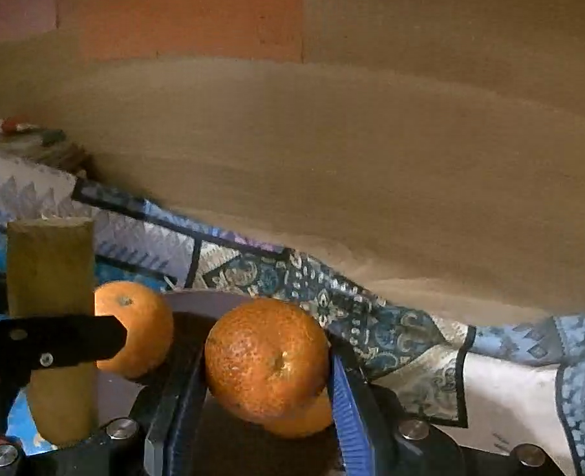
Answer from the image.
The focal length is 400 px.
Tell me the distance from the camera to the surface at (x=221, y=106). 29.3 centimeters.
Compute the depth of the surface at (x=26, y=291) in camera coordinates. 11.7 centimeters.
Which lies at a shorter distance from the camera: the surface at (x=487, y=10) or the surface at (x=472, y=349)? The surface at (x=487, y=10).
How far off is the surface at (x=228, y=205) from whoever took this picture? 33.4 centimeters.
